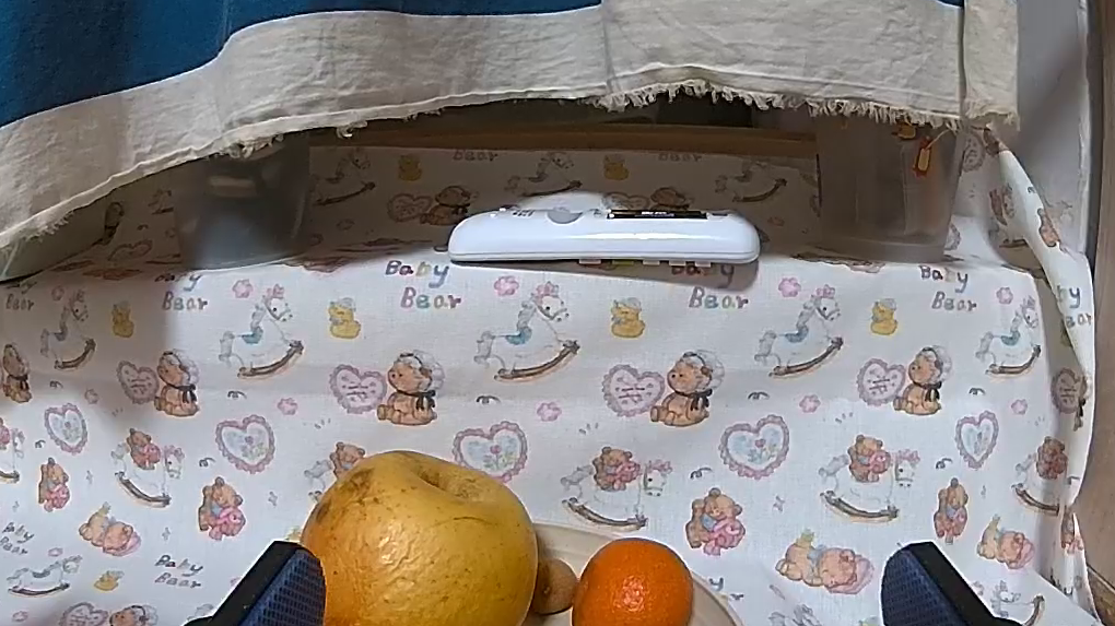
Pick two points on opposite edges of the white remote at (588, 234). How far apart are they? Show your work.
Physical span ≈ 13.9 cm
Edges: (452, 233), (758, 236)
Span in the image = √((758 - 452)² + (236 - 233)²) = 306 px
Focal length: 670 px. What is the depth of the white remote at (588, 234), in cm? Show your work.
Distance = focal length × physical span / span in the image = 670 × 13.9 / 306 = 30.4 cm
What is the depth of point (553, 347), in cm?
30.8
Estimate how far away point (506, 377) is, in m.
0.312
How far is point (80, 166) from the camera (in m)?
0.213
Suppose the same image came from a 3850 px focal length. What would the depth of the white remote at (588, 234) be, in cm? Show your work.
Distance = focal length × physical span / span in the image = 3850 × 13.9 / 306 = 174.9 cm
